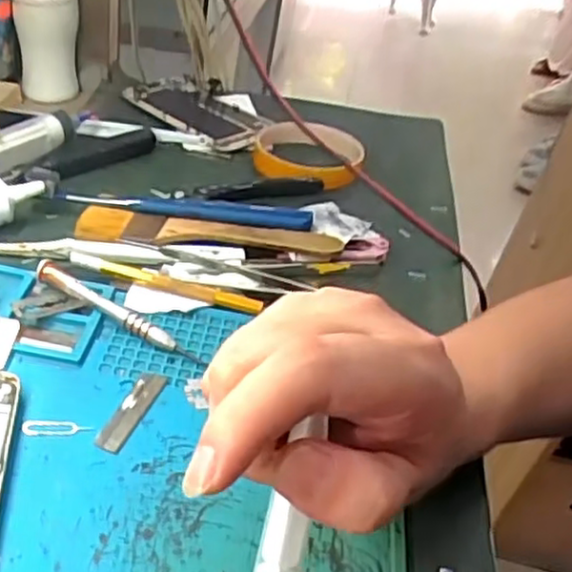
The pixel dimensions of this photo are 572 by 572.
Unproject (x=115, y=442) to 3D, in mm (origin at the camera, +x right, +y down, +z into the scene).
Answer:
(-77, 71, 295)

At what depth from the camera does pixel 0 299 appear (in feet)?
1.203

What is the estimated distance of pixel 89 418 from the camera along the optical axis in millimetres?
304

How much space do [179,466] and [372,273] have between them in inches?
8.07

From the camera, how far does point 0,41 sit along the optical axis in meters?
0.574

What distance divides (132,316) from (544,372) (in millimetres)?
194

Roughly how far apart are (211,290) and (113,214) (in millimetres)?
97

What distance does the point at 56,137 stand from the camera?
49.9 centimetres

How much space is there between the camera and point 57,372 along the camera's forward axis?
0.327 meters

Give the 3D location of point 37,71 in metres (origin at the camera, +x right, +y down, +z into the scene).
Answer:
(-0.214, -0.182, 0.591)

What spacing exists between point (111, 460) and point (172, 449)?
0.094 feet

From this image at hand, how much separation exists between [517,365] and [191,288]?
0.172 metres

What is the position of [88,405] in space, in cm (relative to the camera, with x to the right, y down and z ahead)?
(-9.5, 5.7, 31.2)

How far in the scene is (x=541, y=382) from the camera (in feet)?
1.040

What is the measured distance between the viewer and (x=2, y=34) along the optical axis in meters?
0.574

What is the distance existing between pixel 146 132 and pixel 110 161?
0.151ft

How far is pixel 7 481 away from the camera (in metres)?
0.262

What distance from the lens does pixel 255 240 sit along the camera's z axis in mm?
444
